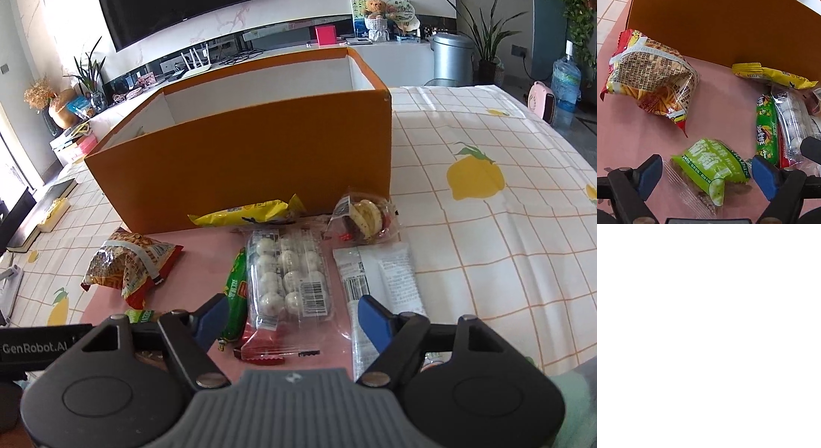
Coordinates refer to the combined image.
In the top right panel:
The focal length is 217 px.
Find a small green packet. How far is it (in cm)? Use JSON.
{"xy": [710, 164], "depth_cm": 14.5}
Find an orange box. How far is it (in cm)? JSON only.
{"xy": [731, 14], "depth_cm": 19.8}
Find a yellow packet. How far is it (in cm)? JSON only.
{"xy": [771, 74], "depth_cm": 20.8}
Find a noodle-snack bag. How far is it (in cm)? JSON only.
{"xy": [653, 77], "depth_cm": 15.9}
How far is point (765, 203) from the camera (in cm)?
18.8
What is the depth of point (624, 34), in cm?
18.9
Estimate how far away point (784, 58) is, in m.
0.252
